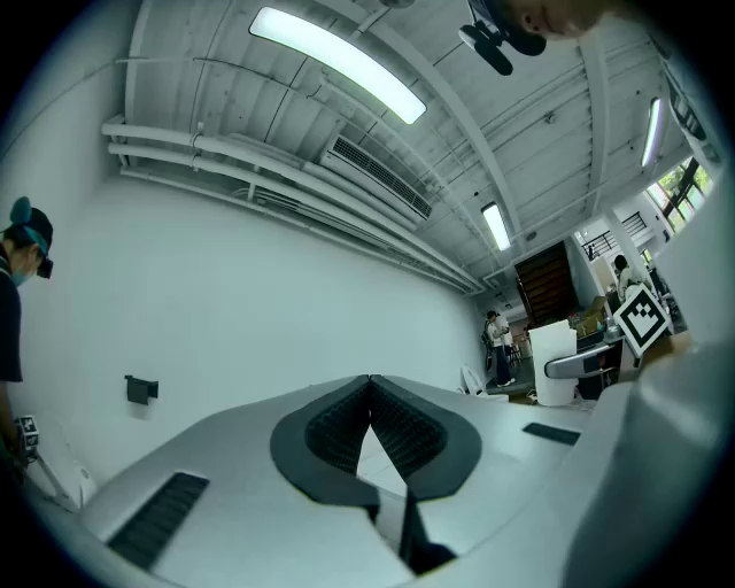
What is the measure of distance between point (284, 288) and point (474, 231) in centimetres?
279.4

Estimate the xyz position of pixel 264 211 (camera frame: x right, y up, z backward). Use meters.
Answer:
(-0.900, 0.703, -1.314)

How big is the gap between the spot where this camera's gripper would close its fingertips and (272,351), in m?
1.221

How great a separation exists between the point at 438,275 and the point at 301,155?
2.707 meters

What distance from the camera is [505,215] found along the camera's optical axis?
2109 millimetres

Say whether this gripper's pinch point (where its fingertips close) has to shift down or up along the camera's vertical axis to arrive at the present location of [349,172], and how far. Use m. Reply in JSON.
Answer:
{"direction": "up", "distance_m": 1.077}

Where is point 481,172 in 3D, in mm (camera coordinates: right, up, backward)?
(1310, 1372, -1551)

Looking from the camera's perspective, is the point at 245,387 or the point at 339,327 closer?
the point at 245,387

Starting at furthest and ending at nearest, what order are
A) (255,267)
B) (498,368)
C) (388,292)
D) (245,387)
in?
(498,368) > (388,292) > (255,267) > (245,387)

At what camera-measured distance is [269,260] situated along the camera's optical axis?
1.299 m

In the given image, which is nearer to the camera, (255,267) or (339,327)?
(255,267)

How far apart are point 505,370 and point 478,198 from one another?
3526 millimetres

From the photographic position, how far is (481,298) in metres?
4.830

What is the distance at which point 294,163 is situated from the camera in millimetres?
1190

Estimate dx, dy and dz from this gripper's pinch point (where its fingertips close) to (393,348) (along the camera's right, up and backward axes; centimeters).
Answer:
(27.0, -55.9, -170.5)

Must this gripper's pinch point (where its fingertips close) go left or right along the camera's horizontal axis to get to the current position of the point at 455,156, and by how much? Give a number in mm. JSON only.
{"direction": "right", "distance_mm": 886}

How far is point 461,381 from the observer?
2508 mm

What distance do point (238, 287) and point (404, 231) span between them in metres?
1.687

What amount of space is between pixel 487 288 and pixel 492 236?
2042 mm

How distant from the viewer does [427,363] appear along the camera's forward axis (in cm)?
210.8

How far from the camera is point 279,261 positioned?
4.453 feet

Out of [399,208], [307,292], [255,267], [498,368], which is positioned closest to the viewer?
[255,267]

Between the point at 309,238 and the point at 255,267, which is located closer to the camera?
the point at 255,267

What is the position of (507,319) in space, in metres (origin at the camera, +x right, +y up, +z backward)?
(4.916, -0.986, -5.136)

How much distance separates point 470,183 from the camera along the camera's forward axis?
167.7 centimetres

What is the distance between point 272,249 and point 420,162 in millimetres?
1640

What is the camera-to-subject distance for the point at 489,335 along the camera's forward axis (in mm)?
3273
